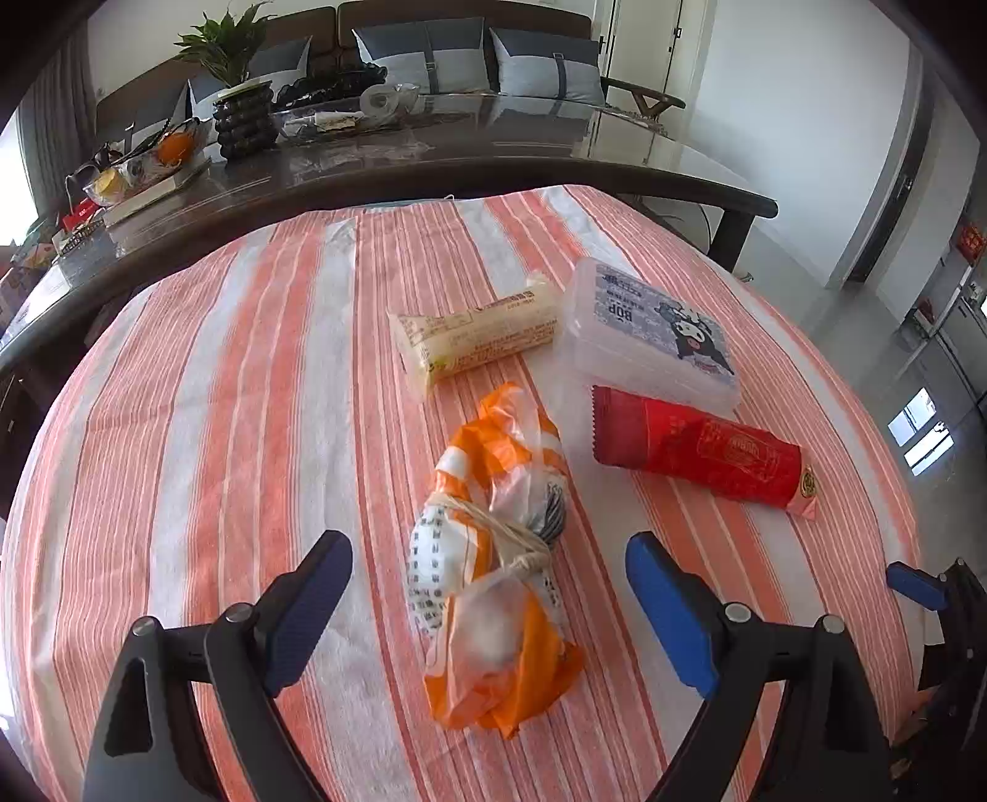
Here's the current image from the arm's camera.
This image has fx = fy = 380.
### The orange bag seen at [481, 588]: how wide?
approx. 40 mm

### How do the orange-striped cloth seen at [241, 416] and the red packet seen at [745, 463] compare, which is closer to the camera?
the red packet

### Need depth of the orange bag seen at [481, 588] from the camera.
approx. 90 mm

